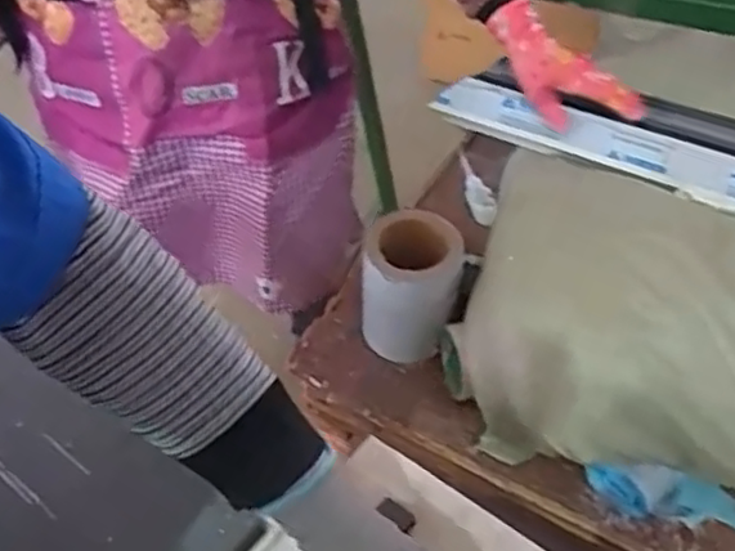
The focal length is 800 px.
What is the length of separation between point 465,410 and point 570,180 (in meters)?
0.305

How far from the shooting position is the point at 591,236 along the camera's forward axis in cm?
79.1

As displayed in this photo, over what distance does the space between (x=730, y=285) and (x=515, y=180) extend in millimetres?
343

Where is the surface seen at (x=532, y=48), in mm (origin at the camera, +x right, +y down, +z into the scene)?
(184, -254, 888)

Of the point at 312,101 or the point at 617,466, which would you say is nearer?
the point at 617,466

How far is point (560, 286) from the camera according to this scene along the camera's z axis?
78.0 cm

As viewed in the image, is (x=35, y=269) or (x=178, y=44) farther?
(x=178, y=44)

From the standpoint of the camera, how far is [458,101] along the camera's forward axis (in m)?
1.008

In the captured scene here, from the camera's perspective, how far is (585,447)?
74.3cm

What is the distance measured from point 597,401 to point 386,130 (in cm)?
113.4

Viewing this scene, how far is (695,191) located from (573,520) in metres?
0.373

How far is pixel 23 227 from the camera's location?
0.399 meters

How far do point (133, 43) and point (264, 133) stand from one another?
163mm

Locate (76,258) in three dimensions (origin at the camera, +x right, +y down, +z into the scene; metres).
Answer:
(-0.155, -0.009, 0.436)

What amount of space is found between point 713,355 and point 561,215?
0.219m

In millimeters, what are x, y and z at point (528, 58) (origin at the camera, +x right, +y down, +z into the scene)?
(179, -241, 884)

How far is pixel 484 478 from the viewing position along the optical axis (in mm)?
818

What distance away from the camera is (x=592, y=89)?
889 millimetres

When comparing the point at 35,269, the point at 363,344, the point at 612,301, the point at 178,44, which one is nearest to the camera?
the point at 35,269

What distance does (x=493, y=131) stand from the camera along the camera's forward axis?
3.286 feet

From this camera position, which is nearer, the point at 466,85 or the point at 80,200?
the point at 80,200

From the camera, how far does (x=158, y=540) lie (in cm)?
63.3

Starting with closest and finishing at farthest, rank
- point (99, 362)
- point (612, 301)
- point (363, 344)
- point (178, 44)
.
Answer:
point (99, 362) → point (612, 301) → point (178, 44) → point (363, 344)
